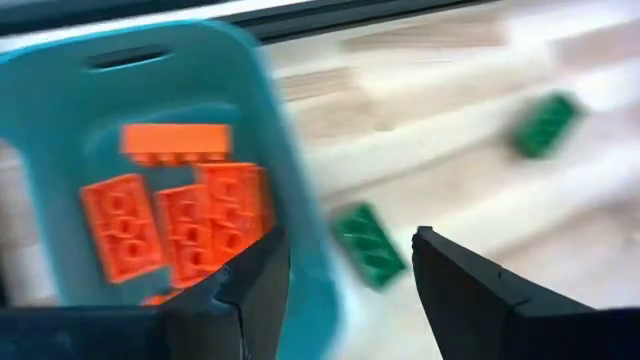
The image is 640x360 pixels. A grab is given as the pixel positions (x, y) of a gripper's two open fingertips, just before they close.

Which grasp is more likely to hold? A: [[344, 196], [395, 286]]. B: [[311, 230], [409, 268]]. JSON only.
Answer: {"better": "A", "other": "blocked"}

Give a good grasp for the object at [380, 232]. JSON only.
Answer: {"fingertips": [[340, 199], [386, 291]]}

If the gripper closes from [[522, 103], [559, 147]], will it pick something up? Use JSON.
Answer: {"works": true}

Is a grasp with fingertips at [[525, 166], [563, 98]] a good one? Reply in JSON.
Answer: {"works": true}

